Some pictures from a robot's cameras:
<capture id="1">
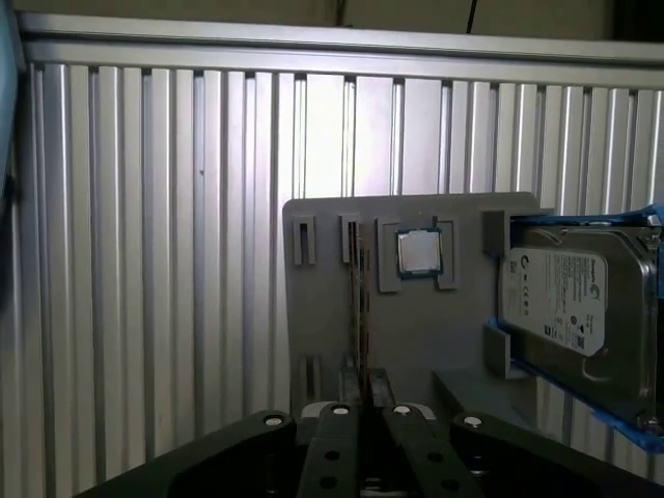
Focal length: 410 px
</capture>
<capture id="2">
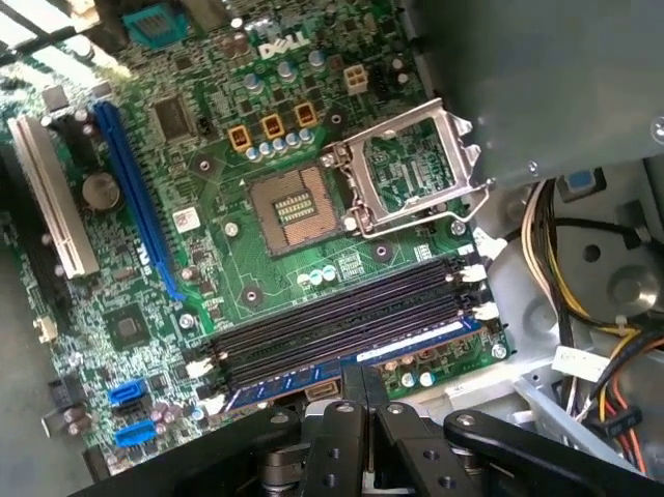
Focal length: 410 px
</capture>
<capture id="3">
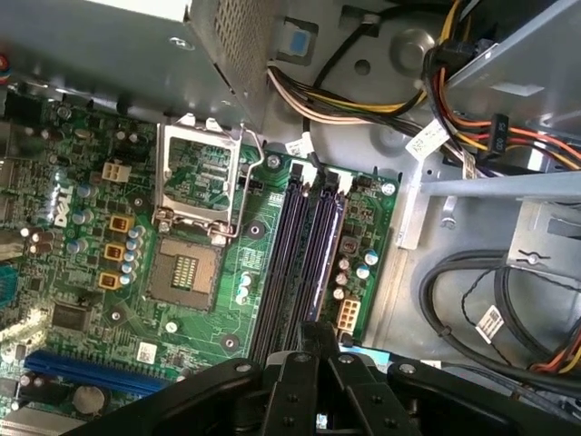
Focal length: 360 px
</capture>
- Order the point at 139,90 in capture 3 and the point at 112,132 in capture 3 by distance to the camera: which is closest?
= point at 139,90 in capture 3
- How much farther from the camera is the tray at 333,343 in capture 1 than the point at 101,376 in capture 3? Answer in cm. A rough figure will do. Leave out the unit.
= 10
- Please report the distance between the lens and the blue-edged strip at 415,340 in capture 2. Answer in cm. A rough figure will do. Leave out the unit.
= 20
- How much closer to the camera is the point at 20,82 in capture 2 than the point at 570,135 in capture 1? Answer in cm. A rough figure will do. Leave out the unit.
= 11
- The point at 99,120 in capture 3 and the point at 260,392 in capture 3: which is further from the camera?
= point at 99,120 in capture 3
